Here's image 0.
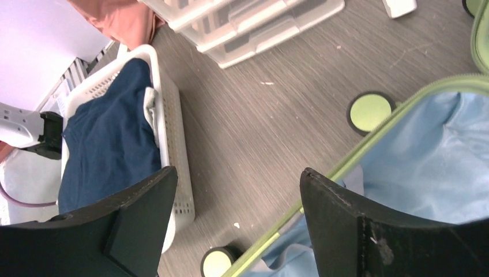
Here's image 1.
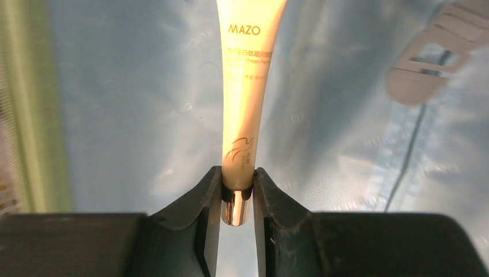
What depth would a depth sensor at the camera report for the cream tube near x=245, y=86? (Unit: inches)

4.3 inches

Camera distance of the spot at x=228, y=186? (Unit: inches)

5.2 inches

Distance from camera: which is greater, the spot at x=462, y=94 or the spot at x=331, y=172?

The spot at x=331, y=172

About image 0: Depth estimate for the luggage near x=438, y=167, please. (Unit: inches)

11.4 inches

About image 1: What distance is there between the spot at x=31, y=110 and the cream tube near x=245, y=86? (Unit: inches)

4.6 inches

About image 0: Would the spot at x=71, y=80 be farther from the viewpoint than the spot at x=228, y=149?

Yes

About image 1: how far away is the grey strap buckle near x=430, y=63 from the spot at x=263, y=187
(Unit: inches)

5.2 inches

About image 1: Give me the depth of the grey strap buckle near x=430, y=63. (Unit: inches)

5.9 inches

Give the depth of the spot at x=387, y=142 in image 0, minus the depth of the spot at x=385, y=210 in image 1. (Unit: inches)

2.2 inches

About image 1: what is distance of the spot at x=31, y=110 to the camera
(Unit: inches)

5.2 inches

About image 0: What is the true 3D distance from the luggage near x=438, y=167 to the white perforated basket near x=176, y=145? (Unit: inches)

14.6 inches

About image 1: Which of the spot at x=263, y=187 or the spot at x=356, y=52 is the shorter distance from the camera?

The spot at x=263, y=187

